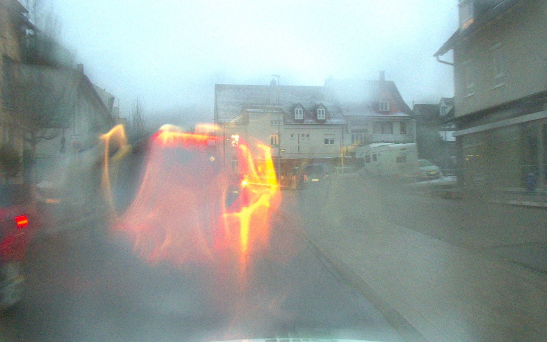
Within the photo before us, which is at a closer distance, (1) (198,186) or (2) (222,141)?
(2) (222,141)

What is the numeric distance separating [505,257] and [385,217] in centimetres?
609

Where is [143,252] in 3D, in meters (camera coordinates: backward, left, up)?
(-8.87, 2.59, -1.54)

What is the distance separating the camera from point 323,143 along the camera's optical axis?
5752 centimetres

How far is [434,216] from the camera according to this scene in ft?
44.5

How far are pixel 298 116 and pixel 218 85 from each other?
11274 mm

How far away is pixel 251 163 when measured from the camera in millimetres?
55175

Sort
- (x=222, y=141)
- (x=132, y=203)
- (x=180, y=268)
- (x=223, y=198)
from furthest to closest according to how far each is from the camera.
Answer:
(x=222, y=141) → (x=132, y=203) → (x=223, y=198) → (x=180, y=268)

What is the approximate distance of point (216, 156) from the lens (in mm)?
64910

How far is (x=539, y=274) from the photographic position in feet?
20.7

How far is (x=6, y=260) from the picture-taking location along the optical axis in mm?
5024

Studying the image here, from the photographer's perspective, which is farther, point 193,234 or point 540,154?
point 540,154

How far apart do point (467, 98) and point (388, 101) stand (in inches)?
1603

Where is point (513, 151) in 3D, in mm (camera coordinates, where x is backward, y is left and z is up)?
(-18320, -9394, 621)

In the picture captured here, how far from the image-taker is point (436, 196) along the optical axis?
21795 millimetres

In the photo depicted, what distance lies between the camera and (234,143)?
5565 centimetres

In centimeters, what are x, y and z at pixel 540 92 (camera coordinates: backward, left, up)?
(-1622, -927, 256)

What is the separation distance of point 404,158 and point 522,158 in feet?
52.0

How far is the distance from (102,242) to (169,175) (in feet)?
231

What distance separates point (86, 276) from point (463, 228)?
27.5 feet

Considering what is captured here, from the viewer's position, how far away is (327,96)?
61.0 m

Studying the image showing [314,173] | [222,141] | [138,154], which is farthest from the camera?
[222,141]

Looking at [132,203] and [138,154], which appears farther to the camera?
[138,154]
